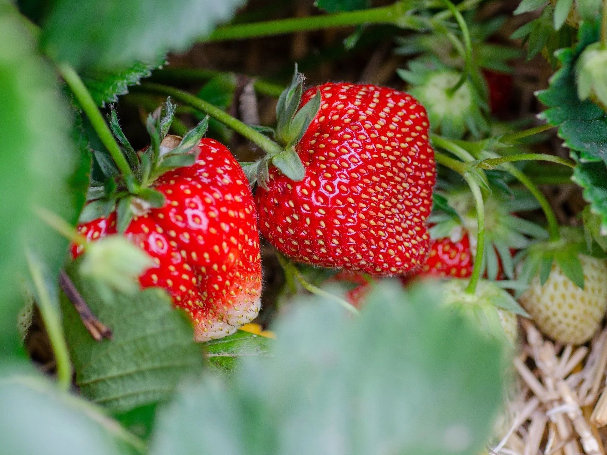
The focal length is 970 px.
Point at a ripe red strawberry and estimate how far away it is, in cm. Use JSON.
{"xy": [199, 240], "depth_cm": 19.0}
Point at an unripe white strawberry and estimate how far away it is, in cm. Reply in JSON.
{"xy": [569, 302], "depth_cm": 23.6}
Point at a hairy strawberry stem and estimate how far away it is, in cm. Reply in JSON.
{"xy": [347, 16], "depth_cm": 24.4}
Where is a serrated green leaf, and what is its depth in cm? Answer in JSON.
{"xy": [594, 119], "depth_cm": 20.0}
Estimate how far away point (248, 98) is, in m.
0.25
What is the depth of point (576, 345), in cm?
25.5
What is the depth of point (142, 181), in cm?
19.2
